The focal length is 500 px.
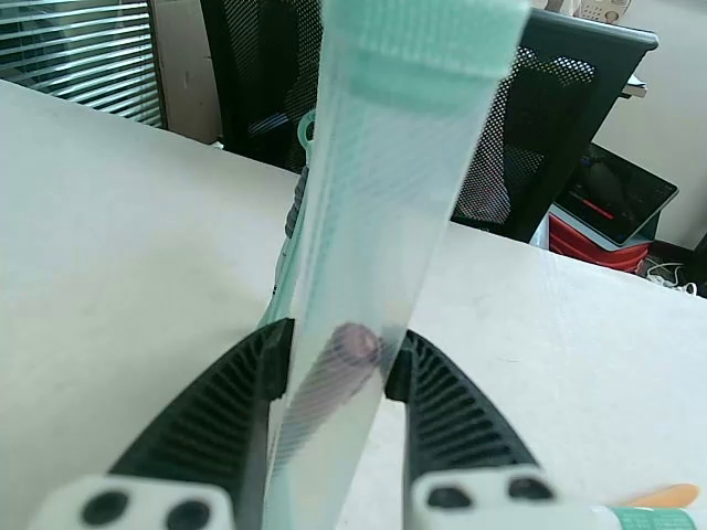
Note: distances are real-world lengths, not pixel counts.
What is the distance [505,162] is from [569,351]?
1.105ft

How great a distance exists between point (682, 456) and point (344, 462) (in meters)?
0.234

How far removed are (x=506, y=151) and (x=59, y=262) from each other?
0.483 metres

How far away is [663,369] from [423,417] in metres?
0.305

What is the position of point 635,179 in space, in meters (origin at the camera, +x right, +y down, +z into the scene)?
(0.740, -0.235, 1.364)

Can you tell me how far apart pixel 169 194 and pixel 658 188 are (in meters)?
1.315

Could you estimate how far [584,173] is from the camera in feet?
4.883

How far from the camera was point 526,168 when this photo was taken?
24.00 inches

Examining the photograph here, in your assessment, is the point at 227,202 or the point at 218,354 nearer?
the point at 218,354

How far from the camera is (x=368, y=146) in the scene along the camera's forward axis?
9.4cm

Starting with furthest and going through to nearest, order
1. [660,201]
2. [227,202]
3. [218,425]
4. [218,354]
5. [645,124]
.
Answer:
[645,124], [660,201], [227,202], [218,354], [218,425]

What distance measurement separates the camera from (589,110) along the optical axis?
53.3 cm

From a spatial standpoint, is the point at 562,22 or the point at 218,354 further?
the point at 562,22

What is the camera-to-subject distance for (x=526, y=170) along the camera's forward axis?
61.3cm

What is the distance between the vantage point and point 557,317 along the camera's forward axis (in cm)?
35.7

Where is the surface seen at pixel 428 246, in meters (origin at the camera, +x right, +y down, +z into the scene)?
(0.014, -0.004, 0.108)

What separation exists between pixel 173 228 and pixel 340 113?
0.276 m

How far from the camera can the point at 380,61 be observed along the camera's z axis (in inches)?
3.36

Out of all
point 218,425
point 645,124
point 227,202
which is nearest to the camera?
point 218,425

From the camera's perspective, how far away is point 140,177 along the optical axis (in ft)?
1.238

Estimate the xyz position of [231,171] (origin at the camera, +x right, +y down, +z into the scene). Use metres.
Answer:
(-0.110, -0.077, 0.412)

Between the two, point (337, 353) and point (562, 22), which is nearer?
point (337, 353)

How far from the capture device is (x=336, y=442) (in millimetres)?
141
